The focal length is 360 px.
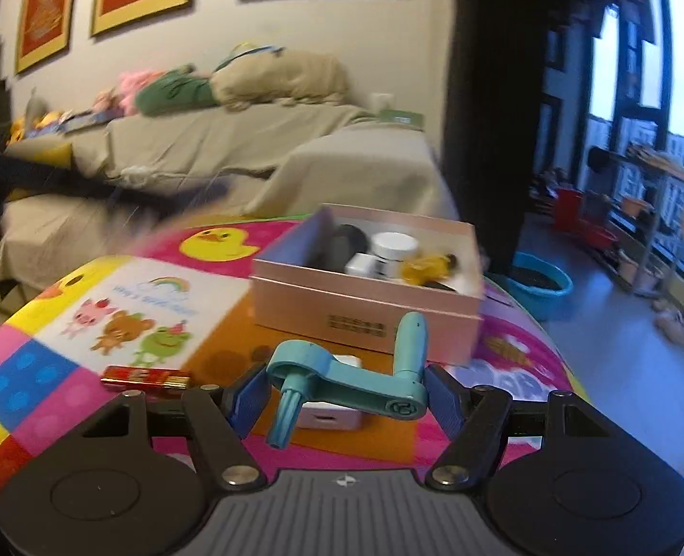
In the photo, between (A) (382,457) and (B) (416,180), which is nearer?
(A) (382,457)

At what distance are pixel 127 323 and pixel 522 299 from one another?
131.0cm

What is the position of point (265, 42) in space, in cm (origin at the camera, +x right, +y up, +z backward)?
(-30.8, 94.9, -118.9)

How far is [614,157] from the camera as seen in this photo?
6.003 feet

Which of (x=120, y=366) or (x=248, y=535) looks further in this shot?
(x=120, y=366)

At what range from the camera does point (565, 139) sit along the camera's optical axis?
9.348 feet

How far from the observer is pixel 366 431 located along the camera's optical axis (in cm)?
22.7

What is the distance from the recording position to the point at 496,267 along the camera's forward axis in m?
1.170

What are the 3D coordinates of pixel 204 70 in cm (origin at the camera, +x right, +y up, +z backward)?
(-58.6, 89.1, -125.7)

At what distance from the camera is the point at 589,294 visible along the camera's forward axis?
155.8 centimetres

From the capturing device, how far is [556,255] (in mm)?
1983

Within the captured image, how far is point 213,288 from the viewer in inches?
15.23

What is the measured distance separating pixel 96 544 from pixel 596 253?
263.3 cm

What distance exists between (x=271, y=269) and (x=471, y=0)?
848 millimetres

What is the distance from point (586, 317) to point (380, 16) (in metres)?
1.561

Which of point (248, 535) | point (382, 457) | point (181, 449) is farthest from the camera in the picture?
point (382, 457)

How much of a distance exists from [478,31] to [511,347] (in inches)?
31.63

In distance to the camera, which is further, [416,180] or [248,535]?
[416,180]

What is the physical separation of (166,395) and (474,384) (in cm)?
24.4

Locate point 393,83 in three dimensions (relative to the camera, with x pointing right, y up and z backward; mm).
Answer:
(195, 738, -1205)

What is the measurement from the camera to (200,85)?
3.574 ft

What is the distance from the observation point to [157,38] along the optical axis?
1.210 m

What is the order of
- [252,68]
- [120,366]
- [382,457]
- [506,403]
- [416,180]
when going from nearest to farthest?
[506,403]
[382,457]
[120,366]
[416,180]
[252,68]
